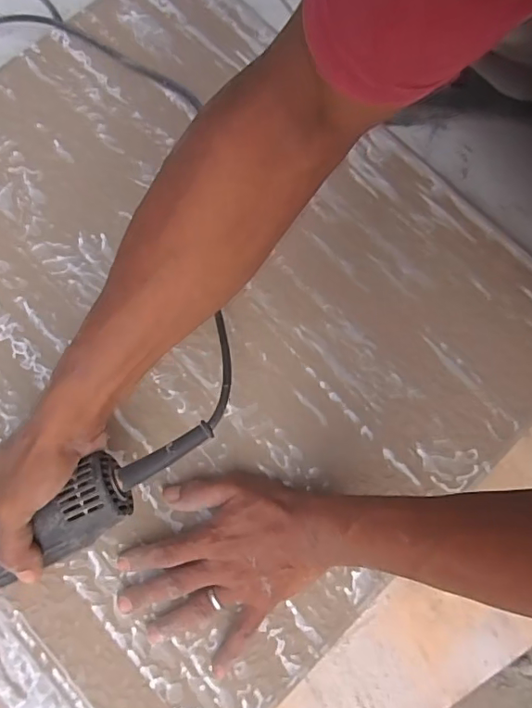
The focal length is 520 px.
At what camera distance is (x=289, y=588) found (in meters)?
0.41

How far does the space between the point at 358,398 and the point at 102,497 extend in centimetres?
24.0

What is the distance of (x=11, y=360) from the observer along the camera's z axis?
1.413 ft

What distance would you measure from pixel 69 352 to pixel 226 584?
0.22 m

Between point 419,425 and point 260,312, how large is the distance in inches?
6.67

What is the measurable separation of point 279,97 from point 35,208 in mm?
307

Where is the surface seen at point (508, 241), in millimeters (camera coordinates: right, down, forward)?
(228, -110, 542)

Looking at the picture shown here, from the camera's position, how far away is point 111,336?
0.31m

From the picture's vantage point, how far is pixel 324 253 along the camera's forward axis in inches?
19.67

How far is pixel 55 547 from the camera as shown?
12.88 inches

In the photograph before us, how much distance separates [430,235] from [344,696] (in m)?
0.41

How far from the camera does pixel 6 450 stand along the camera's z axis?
320mm

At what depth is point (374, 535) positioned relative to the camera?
0.35 meters

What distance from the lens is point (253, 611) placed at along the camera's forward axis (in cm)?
40.4

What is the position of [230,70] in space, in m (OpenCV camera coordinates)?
(-0.042, -0.292, 0.527)

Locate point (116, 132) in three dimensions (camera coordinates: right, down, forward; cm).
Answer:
(-15.3, -22.2, 49.5)

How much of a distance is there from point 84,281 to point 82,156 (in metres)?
0.13

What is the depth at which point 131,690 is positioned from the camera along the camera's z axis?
0.39 meters
